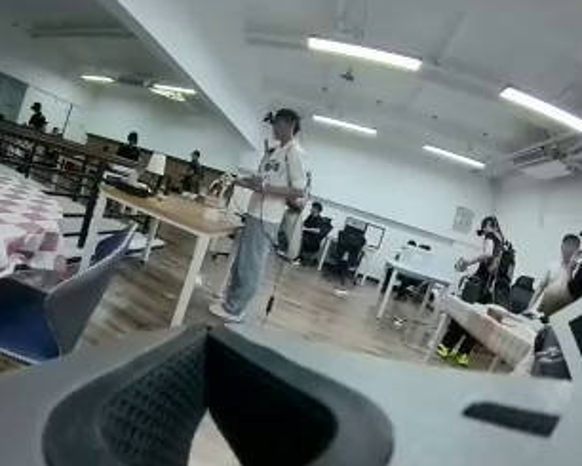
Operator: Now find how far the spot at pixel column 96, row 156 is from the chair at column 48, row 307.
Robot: About 191.8 centimetres.
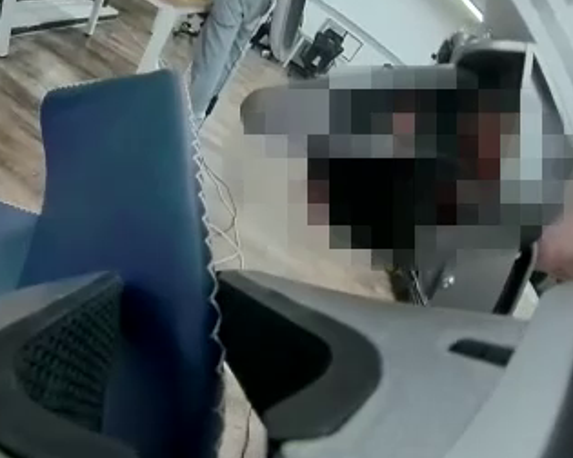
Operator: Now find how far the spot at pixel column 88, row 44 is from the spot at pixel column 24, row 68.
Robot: About 70.6 centimetres.
